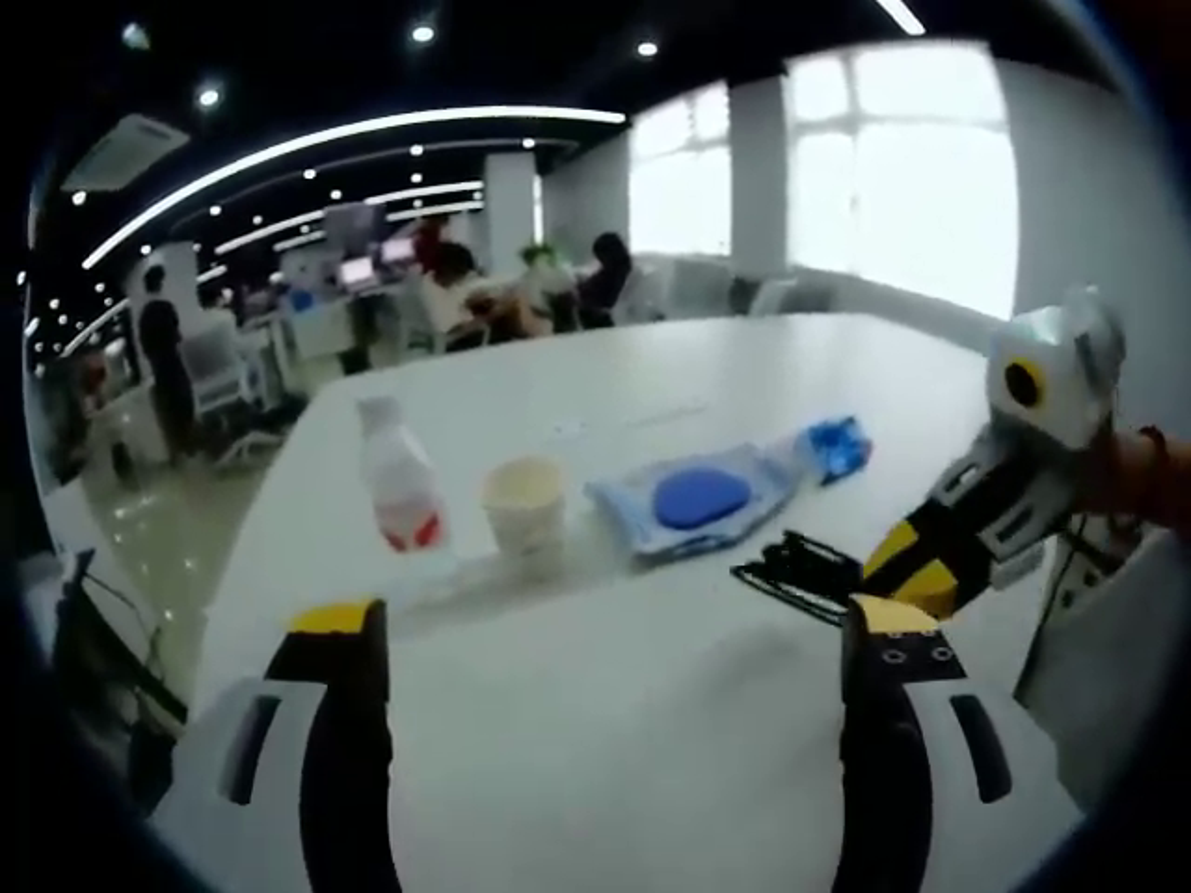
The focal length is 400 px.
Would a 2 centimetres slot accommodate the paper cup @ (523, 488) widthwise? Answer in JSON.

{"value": false}

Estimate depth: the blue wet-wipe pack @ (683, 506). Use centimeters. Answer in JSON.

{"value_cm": 37.5}

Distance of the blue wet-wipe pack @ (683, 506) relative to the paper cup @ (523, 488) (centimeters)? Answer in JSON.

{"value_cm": 15.7}

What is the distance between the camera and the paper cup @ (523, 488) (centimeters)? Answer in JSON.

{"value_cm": 30.9}

